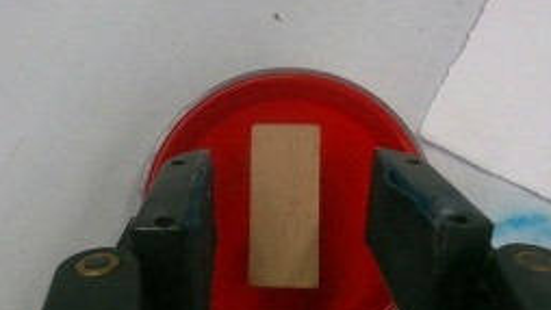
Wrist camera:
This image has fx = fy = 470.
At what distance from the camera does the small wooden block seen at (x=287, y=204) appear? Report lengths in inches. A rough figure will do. 4
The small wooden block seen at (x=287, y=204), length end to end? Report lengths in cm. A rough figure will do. 3
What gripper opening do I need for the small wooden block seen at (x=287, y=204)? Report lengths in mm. 14
